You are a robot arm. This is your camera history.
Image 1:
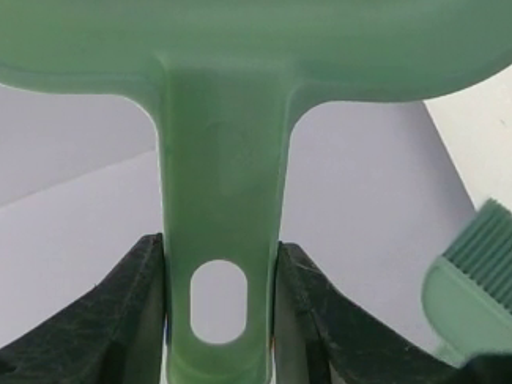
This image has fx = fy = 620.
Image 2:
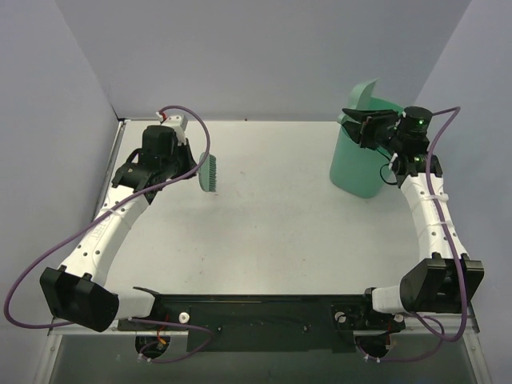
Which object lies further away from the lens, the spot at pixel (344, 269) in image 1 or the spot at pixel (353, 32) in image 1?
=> The spot at pixel (344, 269) in image 1
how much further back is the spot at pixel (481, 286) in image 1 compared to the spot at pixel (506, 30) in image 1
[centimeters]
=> 38.0 centimetres
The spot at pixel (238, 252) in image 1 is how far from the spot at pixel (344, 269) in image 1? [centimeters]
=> 83.4 centimetres
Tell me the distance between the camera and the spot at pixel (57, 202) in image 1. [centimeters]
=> 96.9 centimetres
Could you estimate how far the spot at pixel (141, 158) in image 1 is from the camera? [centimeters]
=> 99.1 centimetres
